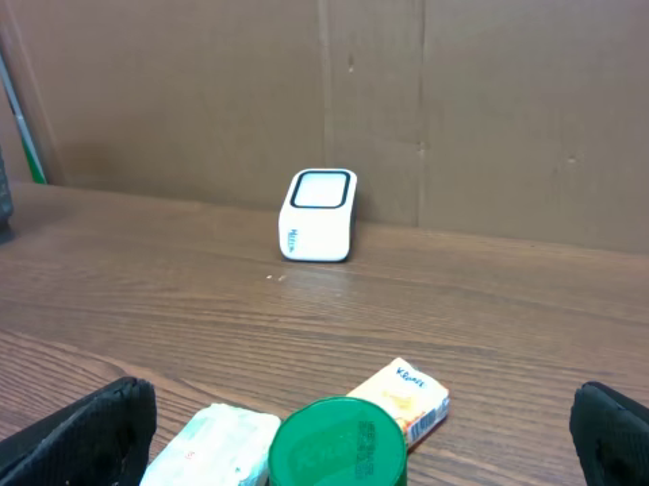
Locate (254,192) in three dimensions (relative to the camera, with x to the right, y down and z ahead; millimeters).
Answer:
(-116, -86, 760)

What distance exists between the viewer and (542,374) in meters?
0.35

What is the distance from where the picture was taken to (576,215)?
21.18 inches

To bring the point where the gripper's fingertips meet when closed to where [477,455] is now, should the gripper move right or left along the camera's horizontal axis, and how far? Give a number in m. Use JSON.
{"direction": "right", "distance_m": 0.096}

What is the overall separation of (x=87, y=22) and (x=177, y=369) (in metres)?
0.67

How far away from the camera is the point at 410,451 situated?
0.30 meters

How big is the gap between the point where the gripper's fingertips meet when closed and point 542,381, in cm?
31.0

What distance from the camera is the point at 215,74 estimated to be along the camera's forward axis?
0.70 meters

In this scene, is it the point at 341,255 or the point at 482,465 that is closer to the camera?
the point at 482,465

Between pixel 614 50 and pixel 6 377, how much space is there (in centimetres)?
68.0

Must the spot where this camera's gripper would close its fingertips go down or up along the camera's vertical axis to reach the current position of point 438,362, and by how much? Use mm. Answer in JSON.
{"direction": "down", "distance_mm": 70}

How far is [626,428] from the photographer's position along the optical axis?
7.0 centimetres

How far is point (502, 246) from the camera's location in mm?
568

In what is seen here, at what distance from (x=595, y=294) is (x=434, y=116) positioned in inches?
11.58

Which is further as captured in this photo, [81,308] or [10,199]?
[10,199]

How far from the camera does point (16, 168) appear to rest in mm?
1034

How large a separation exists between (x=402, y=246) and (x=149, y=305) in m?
0.32

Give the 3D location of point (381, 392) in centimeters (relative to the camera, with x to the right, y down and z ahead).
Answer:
(4.2, 10.9, 31.7)

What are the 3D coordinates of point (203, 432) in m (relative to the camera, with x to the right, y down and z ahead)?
(-0.079, 0.126, 0.298)

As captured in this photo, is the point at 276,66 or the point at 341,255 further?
the point at 276,66

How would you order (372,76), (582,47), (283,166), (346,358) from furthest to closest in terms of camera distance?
1. (283,166)
2. (372,76)
3. (582,47)
4. (346,358)

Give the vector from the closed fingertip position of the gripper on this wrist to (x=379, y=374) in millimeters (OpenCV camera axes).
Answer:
(34, 66, 238)

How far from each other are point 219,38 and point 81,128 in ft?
1.28

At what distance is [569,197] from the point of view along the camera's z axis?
21.01 inches

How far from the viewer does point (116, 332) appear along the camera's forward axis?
451 millimetres

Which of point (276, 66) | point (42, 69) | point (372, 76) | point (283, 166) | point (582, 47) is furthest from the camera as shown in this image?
point (42, 69)

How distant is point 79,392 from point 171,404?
3.28 inches
